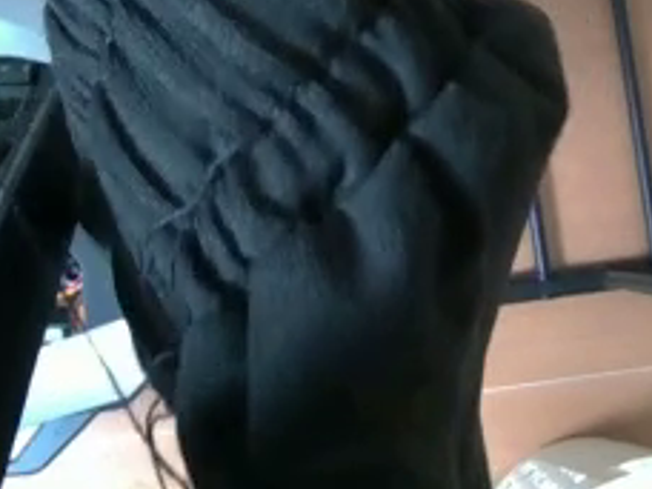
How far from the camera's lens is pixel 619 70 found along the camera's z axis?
1.275m

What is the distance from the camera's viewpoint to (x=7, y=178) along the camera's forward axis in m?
0.135

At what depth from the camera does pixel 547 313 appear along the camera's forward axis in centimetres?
128.0

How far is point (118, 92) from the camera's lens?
12.1 cm

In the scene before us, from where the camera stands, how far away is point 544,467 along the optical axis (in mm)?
1171

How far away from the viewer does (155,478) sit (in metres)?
1.306

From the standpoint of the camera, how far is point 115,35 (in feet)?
0.396
